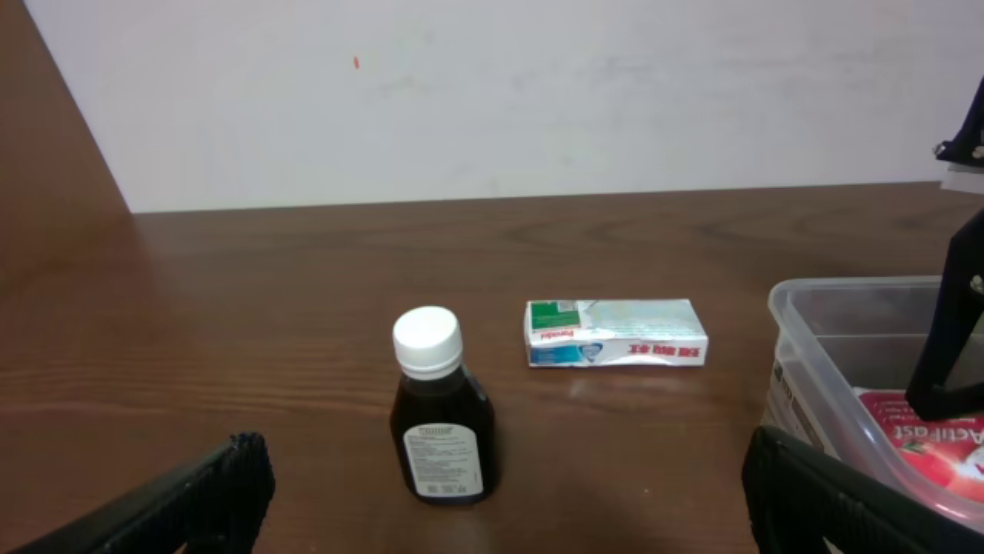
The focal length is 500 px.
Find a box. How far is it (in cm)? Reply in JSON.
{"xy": [581, 333], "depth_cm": 33.5}
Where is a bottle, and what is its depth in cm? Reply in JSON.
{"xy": [442, 416], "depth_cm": 23.2}
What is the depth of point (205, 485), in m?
0.076
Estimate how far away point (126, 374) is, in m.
0.382
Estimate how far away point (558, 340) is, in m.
0.336
